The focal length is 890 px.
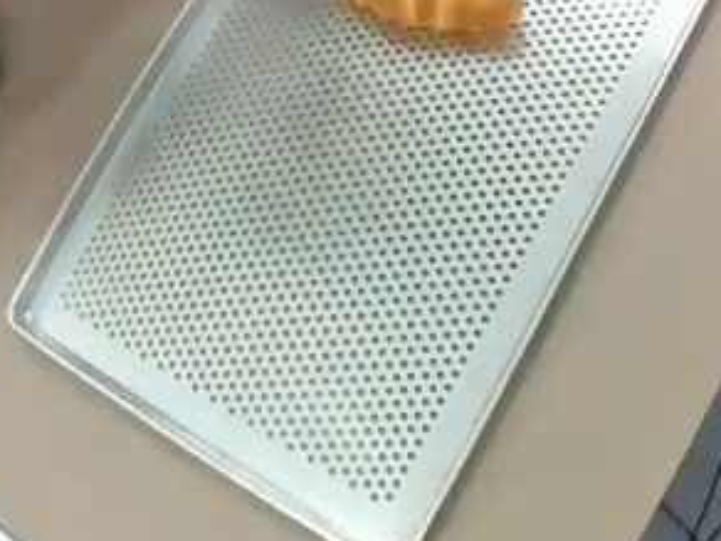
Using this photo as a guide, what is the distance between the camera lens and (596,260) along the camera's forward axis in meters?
0.458

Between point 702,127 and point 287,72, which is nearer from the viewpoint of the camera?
point 702,127

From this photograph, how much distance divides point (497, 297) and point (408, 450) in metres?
0.093

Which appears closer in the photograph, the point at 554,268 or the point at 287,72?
the point at 554,268

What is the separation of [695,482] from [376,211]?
0.919 metres

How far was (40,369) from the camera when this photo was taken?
1.813 feet

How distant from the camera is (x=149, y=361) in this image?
1.725ft

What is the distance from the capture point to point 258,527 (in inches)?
18.83

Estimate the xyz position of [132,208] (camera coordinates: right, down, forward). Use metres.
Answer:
(-0.146, -0.040, 0.560)

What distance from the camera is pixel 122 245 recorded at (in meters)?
0.554

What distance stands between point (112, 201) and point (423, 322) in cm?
22.6

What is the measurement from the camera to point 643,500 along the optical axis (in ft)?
1.371

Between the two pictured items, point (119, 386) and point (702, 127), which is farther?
point (119, 386)

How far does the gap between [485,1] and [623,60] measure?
0.085 m

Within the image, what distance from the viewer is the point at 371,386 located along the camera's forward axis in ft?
1.565

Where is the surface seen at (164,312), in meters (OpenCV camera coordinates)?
(-0.119, 0.024, 0.532)

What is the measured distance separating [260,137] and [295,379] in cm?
15.2

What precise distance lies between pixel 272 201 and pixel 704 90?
0.256 metres

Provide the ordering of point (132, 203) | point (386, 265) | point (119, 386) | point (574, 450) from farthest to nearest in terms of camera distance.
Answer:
point (132, 203) > point (119, 386) > point (386, 265) > point (574, 450)

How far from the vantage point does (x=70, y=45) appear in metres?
0.620

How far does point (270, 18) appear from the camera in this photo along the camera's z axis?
22.28 inches

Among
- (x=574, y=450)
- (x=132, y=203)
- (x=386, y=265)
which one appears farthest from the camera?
(x=132, y=203)

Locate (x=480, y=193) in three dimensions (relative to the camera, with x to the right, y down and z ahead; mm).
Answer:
(65, -42, 488)
